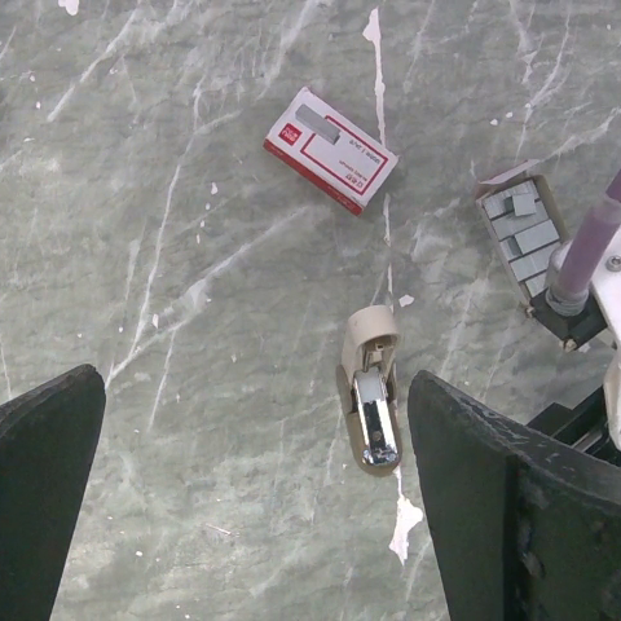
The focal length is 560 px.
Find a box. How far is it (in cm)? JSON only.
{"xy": [313, 139], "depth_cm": 31.3}
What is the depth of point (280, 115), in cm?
32.8
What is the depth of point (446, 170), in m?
0.33
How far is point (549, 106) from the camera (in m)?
0.34
